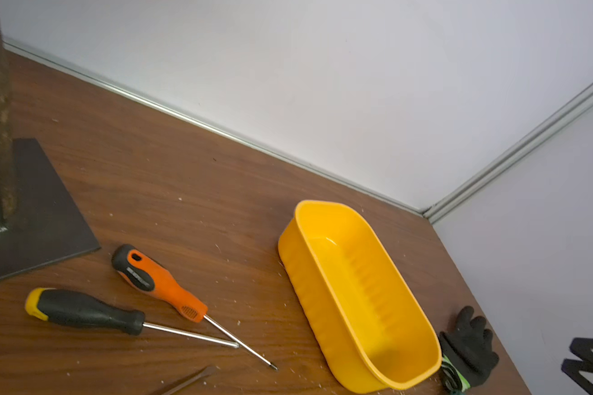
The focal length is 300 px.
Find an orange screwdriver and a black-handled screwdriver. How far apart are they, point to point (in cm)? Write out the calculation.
Orange screwdriver: at (148, 276), depth ≈ 28.5 cm
Black-handled screwdriver: at (63, 306), depth ≈ 23.7 cm
Difference in the image plane ≈ 5.2 cm
Depth difference = 28.5 - 23.7 = 4.8 cm
Distance = sqrt(difference in the image plane^2 + depth difference^2) = sqrt(5.2^2 + 4.8^2) = 7.1 cm
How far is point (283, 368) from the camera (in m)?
0.338
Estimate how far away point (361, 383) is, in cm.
33.5
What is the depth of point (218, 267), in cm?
36.8
